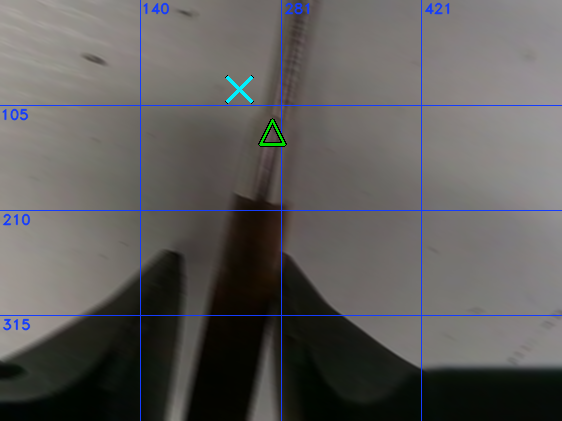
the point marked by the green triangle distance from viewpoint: 0.113 m
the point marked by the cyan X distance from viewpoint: 0.128 m
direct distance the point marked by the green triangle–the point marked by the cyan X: 0.020 m
